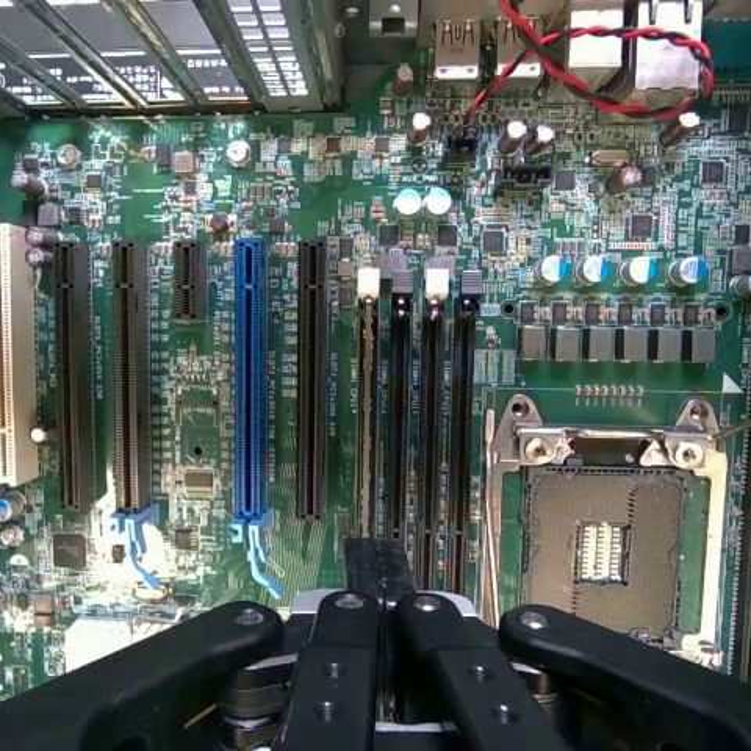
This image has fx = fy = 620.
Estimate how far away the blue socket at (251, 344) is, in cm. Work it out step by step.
Actual span ~ 8.9 cm
Edge pixels: (251, 240), (251, 520)
Apparent span = 520 - 240 = 280 px
Depth = focal length * actual span / apparent span = 620 * 8.9 / 280 = 19.7 cm
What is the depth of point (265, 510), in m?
0.205
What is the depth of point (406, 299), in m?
0.188
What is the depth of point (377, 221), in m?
0.198
